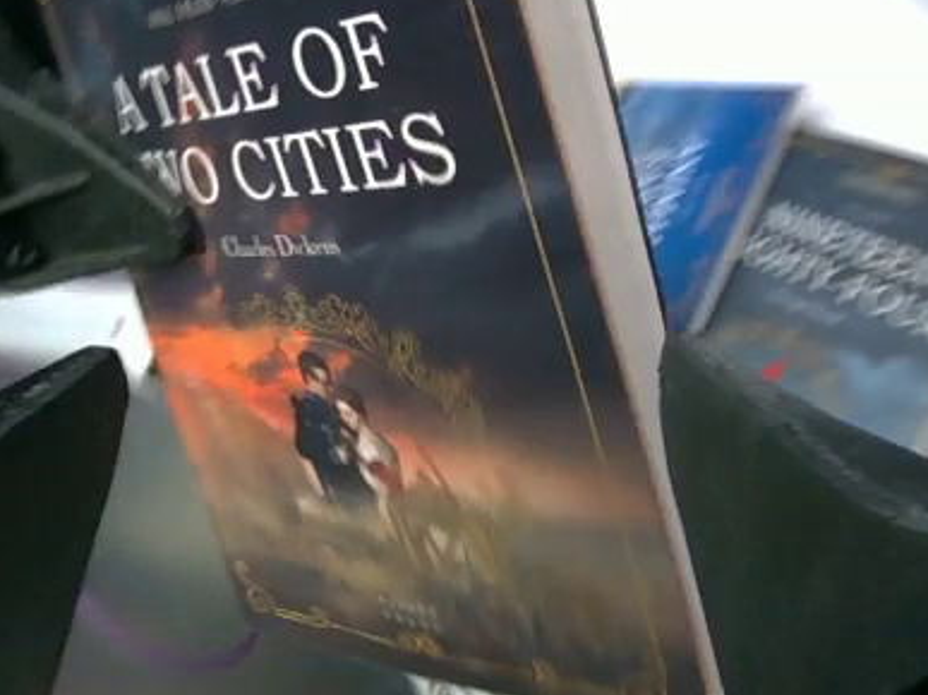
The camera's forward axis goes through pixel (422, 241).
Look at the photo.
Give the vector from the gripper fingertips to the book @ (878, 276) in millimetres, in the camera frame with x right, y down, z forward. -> 208, -4, 270
